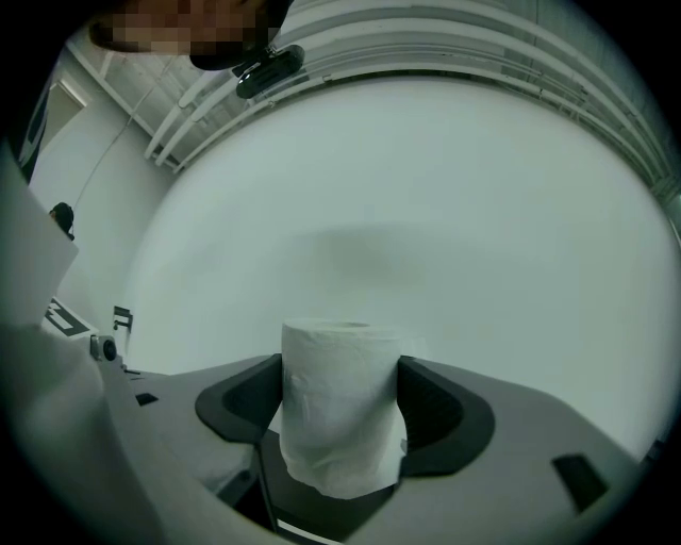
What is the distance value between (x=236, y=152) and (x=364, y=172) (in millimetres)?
714

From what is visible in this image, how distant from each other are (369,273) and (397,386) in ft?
0.42

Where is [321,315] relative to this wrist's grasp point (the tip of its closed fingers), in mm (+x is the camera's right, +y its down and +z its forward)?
(-17, 0, 85)

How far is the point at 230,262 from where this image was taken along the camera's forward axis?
0.902ft

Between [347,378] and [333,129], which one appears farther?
[333,129]

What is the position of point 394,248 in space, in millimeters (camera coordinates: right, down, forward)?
(67, -30, 197)

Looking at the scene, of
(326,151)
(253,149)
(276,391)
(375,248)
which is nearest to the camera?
(276,391)

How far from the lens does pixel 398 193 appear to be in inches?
8.94

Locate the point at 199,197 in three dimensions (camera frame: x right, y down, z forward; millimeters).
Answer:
(-578, -305, 494)

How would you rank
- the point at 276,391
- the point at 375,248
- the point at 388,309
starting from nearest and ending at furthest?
the point at 276,391 → the point at 388,309 → the point at 375,248

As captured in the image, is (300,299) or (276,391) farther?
(300,299)

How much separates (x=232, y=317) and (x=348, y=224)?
9.34 inches

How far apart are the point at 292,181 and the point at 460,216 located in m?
0.32

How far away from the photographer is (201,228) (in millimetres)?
374

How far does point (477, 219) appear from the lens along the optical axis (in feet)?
0.59

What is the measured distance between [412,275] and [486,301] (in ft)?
0.31

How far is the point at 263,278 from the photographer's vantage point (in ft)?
0.78

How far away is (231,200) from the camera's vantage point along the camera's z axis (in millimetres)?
369

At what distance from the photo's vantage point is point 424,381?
6.8cm

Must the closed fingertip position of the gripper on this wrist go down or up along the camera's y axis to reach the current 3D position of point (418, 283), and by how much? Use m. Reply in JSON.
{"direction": "up", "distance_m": 0.040}

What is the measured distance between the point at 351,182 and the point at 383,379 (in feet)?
0.93

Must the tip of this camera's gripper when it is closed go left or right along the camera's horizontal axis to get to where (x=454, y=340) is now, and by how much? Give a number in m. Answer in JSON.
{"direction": "right", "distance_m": 0.128}

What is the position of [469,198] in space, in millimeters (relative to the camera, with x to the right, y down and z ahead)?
(195, -112, 193)

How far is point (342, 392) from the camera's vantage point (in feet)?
0.28

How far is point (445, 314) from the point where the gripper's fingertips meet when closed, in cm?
13.1

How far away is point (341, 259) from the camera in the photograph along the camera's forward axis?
0.696ft

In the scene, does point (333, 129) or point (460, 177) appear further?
point (333, 129)
